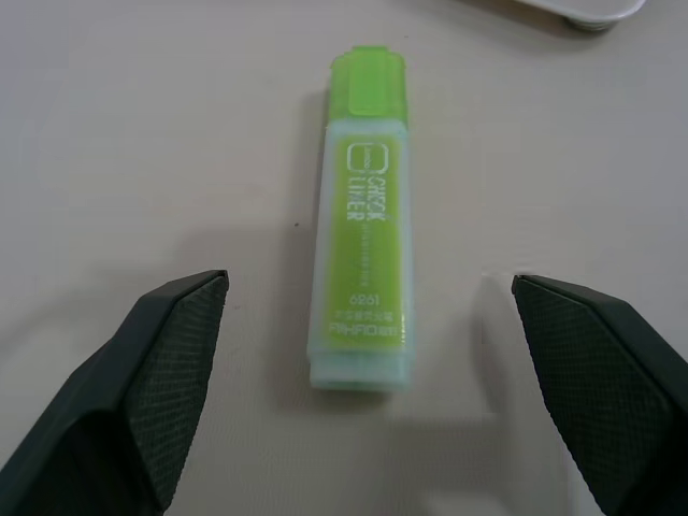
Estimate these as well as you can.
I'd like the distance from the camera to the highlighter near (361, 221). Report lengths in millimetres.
103

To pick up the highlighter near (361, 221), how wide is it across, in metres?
0.023

